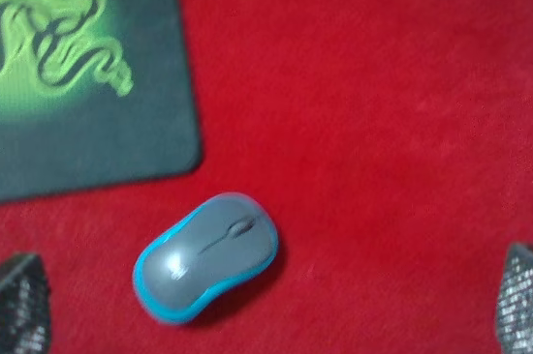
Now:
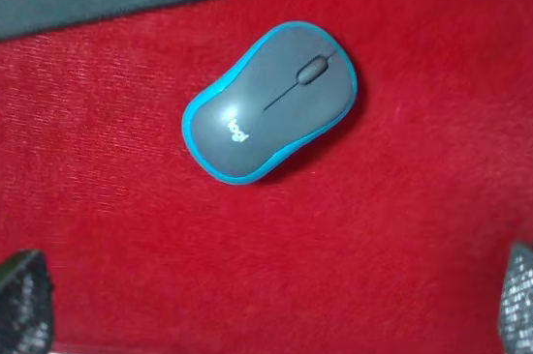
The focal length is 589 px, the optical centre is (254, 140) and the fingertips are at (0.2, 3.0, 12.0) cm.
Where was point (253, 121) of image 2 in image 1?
[190, 262]
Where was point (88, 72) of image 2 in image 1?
[64, 230]
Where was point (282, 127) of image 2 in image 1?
[214, 268]
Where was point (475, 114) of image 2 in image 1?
[372, 274]
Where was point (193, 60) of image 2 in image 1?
[149, 223]
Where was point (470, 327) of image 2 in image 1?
out of view
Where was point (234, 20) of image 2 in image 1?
[184, 194]
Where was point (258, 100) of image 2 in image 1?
[195, 246]
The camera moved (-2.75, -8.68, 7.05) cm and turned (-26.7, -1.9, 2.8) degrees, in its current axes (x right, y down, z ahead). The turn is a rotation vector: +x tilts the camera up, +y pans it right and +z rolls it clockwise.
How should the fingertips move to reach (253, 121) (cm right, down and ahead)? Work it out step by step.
Match in image 1: (190, 262)
Lens distortion: small
Without the rotation = (190, 262) rotated by (26.7, 1.9, -2.8) degrees = (209, -15)
Parallax in y = -15 − 121 = -136 px
Pixels from centre = -15 − 140 = -155 px
Depth = (focal length × move down − pixels from centre × move ahead) / parallax = (589 × (-8.68) − (-155) × 7.05) / (-136) = (-5112.52 − (-1092.75)) / (-136) = -4019.77 / (-136) = 29.6 cm
Right of the camera = (x − centre x) × depth / focal length = (253 − 254) × 29.6 / 589 = -0.1 cm
Down from the camera = (y − centre y) × depth / focal length = (121 − 140) × 29.6 / 589 = -1.0 cm
Offset = (right, down, depth) − fingertips = (-0.1, -1.0, 29.6) − (0.2, 3.0, 12.0) = (-0.3, -4.0, 17.6) cm
Is that point where the fingertips would close? no
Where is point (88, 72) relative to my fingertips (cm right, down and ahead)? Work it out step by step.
Match in image 1: (64, 230)
Lens distortion: small
Without the rotation = (64, 230) rotated by (26.7, 1.9, -2.8) degrees = (77, -42)
Parallax in y = -42 − 72 = -114 px
Pixels from centre = -42 − 140 = -182 px
Depth = (focal length × move down − pixels from centre × move ahead) / parallax = (589 × (-8.68) − (-182) × 7.05) / (-114) = (-5112.52 − (-1283.1)) / (-114) = -3829.42 / (-114) = 33.6 cm
Right of the camera = (x − centre x) × depth / focal length = (88 − 254) × 33.6 / 589 = -9.5 cm
Down from the camera = (y − centre y) × depth / focal length = (72 − 140) × 33.6 / 589 = -3.9 cm
Offset = (right, down, depth) − fingertips = (-9.5, -3.9, 33.6) − (0.2, 3.0, 12.0) = (-9.7, -6.9, 21.6) cm
Is that point where the fingertips would close? no
